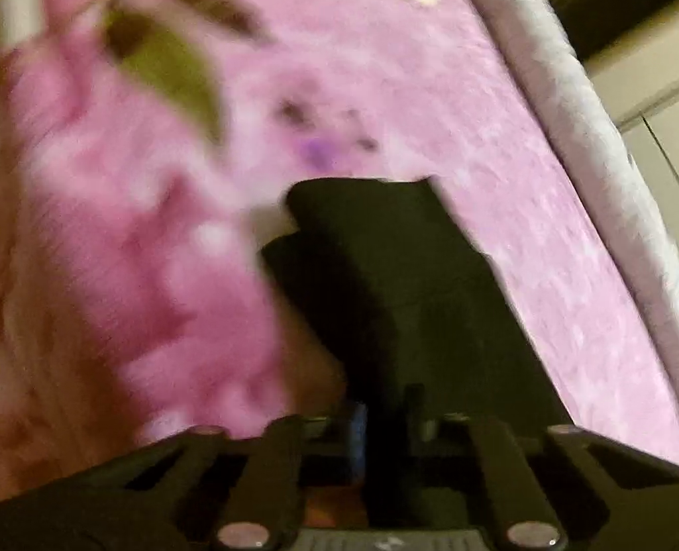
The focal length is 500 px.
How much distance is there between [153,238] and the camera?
0.477ft

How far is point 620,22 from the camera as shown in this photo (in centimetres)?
175.4

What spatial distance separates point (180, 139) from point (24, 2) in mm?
90

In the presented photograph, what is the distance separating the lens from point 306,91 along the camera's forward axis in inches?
9.69

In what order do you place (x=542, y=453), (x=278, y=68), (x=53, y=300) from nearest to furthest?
(x=542, y=453)
(x=53, y=300)
(x=278, y=68)

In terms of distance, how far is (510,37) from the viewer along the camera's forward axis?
0.884 meters

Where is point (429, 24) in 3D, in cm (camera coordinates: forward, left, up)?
(59.3, -11.2, 33.5)

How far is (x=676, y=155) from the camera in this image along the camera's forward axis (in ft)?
5.647

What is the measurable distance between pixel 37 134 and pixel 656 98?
2246 millimetres

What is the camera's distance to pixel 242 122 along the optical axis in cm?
19.5

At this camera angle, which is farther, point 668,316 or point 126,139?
point 668,316

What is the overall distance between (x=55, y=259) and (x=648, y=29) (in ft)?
7.322

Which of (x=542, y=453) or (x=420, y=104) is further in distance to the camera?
(x=420, y=104)

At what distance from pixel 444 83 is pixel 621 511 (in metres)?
0.513

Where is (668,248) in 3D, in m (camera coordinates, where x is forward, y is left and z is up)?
(0.765, -0.599, 0.051)

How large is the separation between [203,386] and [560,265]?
1.565ft

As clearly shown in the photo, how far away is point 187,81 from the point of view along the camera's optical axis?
17.9 centimetres

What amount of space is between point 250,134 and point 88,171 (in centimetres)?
7.5

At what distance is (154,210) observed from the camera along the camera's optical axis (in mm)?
149

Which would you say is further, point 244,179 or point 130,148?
point 244,179

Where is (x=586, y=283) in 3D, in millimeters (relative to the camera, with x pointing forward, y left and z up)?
(572, -310, -9)

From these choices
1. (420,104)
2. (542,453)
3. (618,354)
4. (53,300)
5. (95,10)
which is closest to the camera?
(542,453)

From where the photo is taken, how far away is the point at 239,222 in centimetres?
17.2
